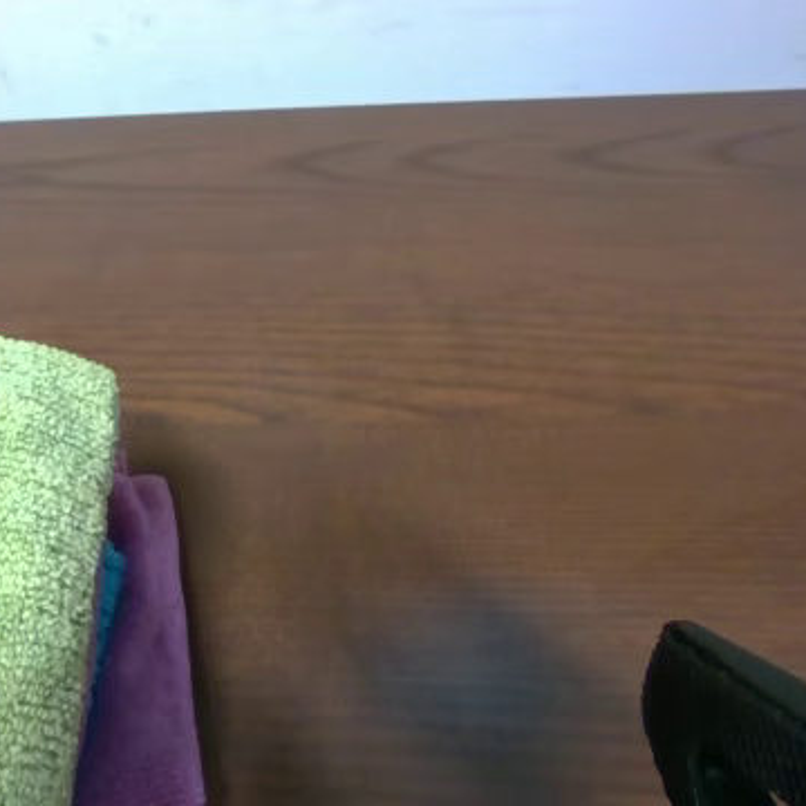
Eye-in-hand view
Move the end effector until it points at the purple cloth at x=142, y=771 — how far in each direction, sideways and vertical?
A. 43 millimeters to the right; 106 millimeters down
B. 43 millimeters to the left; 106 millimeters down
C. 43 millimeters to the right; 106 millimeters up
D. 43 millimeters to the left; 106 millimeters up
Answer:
B
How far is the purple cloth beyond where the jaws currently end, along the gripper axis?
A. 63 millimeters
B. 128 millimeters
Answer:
A
